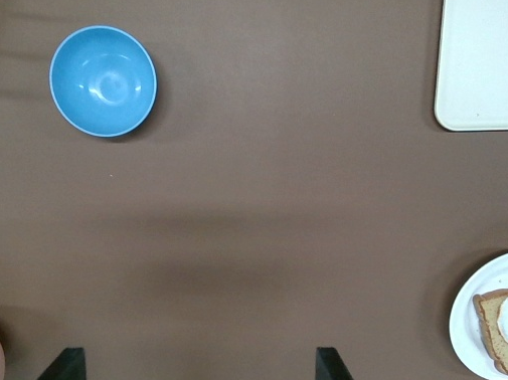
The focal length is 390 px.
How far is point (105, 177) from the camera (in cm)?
56.8
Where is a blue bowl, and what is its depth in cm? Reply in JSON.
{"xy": [103, 80], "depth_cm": 53.1}
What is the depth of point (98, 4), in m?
0.520
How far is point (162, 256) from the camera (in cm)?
59.4
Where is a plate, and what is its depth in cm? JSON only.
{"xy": [469, 331], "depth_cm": 60.4}
